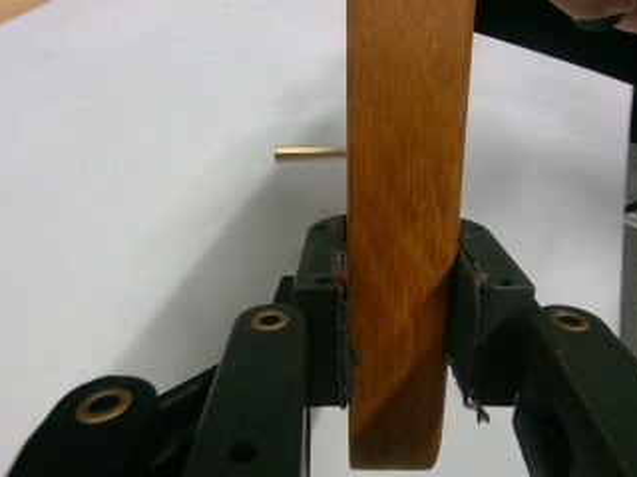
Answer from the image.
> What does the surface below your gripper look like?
A plain, smooth white surface.
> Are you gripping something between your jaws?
Yes, there is a wooden piece held between my jaws.
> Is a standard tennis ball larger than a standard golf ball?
Yes, a tennis ball is larger than a golf ball.
> Tell me which of the spot at column 42, row 320 and the thin brass pin at column 307, row 154 sits nearer to the lens.
The spot at column 42, row 320
> Please tell me the depth of the spot at column 44, row 205 as seen from the camera. Report lengths in cm.
Around 26.3 cm
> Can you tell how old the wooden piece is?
No, I can't tell its age from a photo.
